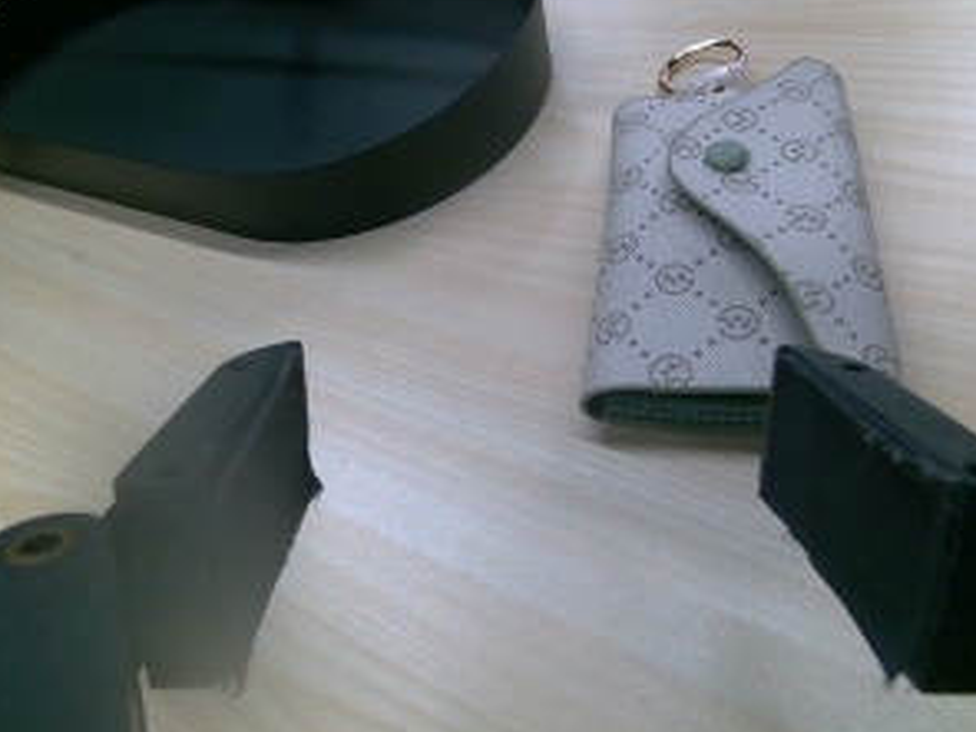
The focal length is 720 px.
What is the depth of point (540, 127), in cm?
24.5
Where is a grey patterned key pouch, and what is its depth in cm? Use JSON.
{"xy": [742, 266], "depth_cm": 16.3}
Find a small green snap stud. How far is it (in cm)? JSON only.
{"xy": [729, 154], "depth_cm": 17.6}
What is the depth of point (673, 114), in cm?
20.1
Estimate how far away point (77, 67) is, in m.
0.35
